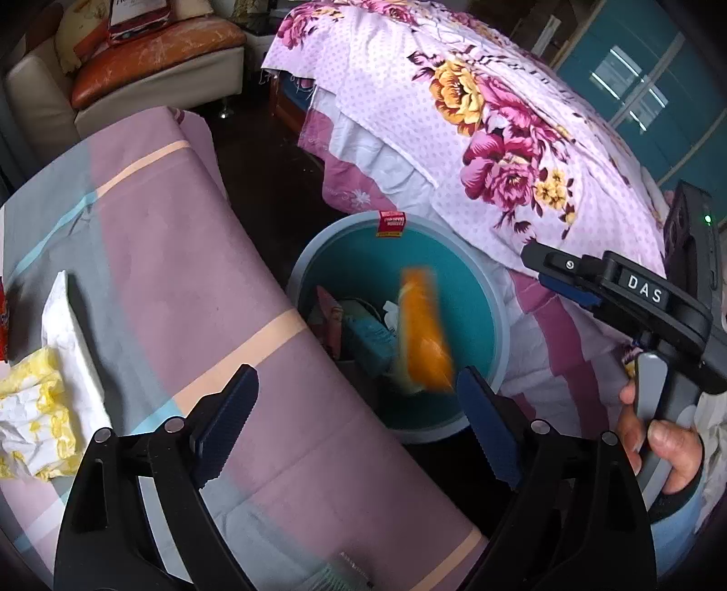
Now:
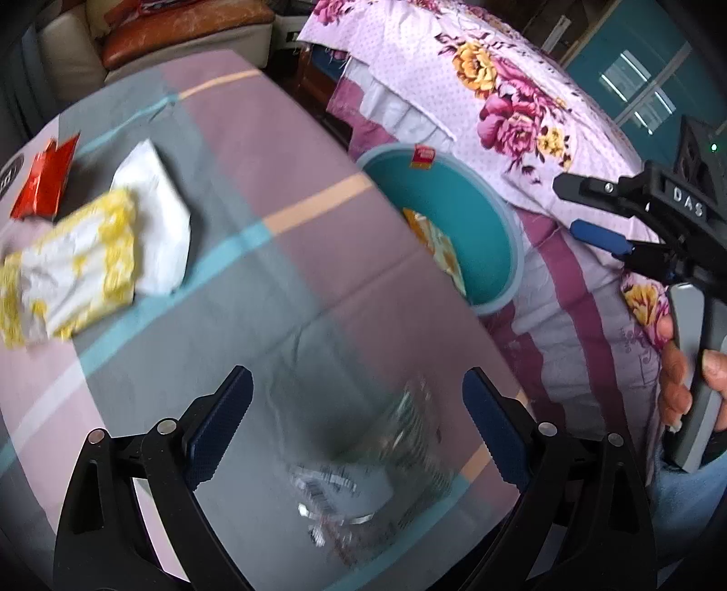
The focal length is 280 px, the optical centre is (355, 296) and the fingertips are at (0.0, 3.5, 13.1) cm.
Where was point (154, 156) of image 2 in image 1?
[67, 304]
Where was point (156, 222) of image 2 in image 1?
[81, 390]
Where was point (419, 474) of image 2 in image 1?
out of view
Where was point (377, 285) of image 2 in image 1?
[300, 469]
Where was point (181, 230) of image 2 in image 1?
[100, 410]
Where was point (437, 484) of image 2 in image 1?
out of view
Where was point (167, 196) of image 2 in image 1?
[83, 365]
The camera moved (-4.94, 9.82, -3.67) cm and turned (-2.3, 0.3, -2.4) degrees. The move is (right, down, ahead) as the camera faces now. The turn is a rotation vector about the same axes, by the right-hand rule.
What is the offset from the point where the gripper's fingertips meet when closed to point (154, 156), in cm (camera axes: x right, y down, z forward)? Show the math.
Same point in image 1: (67, 304)
Lens distortion: too large to triangulate
Estimated depth ~ 14.9 cm
Right of the camera ~ -15.0 cm
Down from the camera ~ -10.5 cm
From the fingertips = (right, down, depth) - fingertips = (-15.0, -10.5, 14.9) - (0.0, 3.5, 13.1) = (-15.0, -14.0, 1.8) cm
Between the fingers? no
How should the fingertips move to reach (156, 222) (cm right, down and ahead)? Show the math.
Same point in image 1: (81, 390)
Lens distortion: too large to triangulate
Estimated depth ~ 14.0 cm
Right of the camera ~ -12.7 cm
Down from the camera ~ -4.7 cm
From the fingertips = (right, down, depth) - fingertips = (-12.7, -4.7, 14.0) - (0.0, 3.5, 13.1) = (-12.7, -8.2, 0.9) cm
Between the fingers? no
